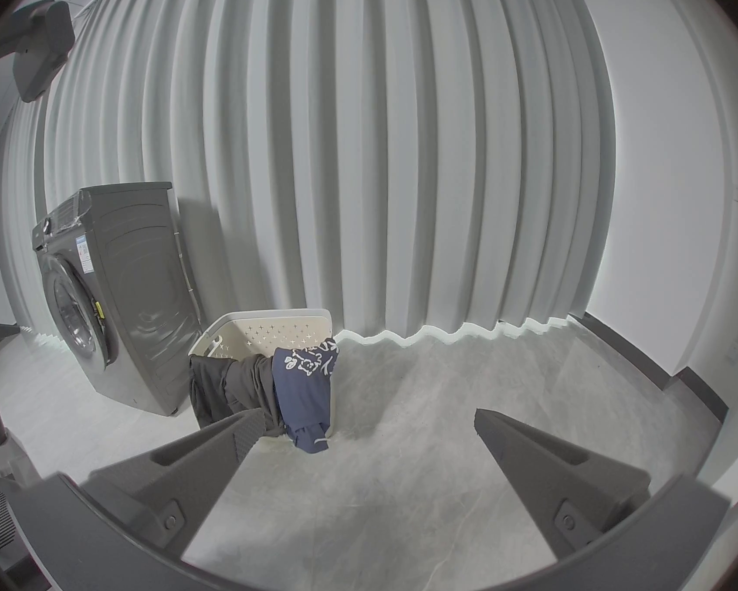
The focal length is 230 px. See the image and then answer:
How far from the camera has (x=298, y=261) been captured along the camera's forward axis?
3.275ft

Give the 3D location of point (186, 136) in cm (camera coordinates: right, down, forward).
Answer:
(-79.4, -70.2, 69.0)

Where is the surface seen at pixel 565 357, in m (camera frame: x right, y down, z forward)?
(1.008, 0.315, 0.917)

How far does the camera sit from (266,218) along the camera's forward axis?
864 mm

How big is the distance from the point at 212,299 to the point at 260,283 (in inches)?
10.54

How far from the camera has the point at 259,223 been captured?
0.91 m

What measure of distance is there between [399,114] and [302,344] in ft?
3.12

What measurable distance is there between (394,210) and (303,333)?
0.61 metres

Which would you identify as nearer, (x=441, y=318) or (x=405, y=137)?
(x=405, y=137)

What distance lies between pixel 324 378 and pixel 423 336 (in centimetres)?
77.3

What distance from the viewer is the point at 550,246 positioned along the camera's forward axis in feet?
3.25

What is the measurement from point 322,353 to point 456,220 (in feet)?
2.61

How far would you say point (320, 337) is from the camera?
736mm

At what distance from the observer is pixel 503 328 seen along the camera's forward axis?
1172 millimetres

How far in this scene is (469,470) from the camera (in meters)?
0.52

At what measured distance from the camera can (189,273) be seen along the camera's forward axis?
0.85 metres

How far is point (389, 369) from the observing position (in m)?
0.95

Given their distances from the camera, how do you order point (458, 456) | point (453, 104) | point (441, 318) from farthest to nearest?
point (441, 318) > point (453, 104) > point (458, 456)

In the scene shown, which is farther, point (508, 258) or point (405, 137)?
point (508, 258)

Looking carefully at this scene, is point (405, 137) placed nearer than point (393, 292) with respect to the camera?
Yes

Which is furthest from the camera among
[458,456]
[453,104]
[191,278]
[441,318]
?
[441,318]

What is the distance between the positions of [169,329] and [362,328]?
2.763 feet

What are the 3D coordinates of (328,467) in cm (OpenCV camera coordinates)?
(-11.4, 49.4, 55.1)
